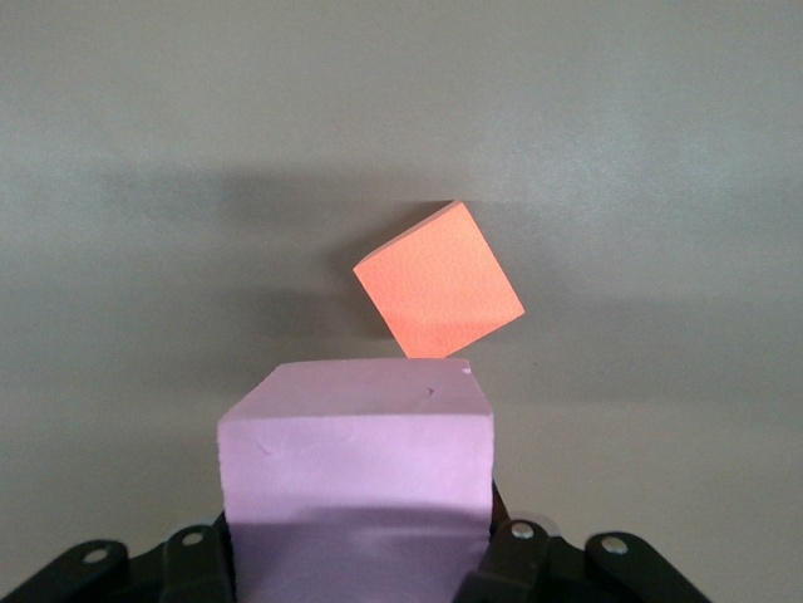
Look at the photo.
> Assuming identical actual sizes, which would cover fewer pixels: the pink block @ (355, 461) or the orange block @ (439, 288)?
the orange block
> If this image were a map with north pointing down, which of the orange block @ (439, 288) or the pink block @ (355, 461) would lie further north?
the pink block
